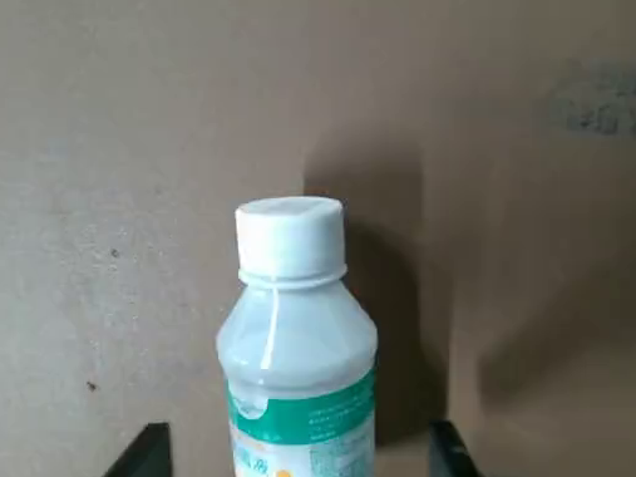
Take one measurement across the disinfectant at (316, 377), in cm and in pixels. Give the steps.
Physical size ≈ 4.1 cm
Edge pixels: (225, 379), (374, 377)
Size in the image = √((374 - 225)² + (379 - 377)²) = 149 px
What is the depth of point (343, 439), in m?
0.130
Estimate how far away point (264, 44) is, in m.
0.141
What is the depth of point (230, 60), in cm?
14.3
